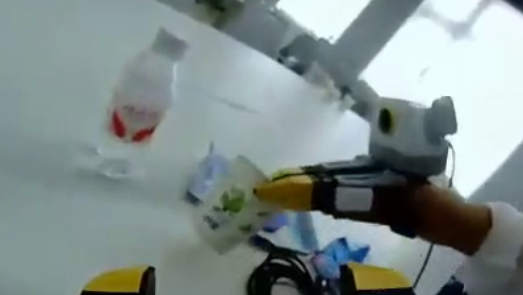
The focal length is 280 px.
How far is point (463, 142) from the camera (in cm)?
182.9
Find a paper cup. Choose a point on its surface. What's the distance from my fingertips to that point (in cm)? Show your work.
Where the fingertips would meet: pixel (232, 258), depth: about 12.4 cm
Paper cup: pixel (230, 214), depth: about 24.3 cm
Forward = object depth - fingertip depth = 24.3 - 12.4 = 11.9 cm
Right of the fingertips: about -0.4 cm
Down from the fingertips: about 0.5 cm
Total distance = sqrt(forward^2 + right^2 + down^2) = sqrt(11.9^2 + (-0.4)^2 + 0.5^2) = 11.9 cm
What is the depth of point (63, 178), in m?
0.253
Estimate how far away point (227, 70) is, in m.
0.784
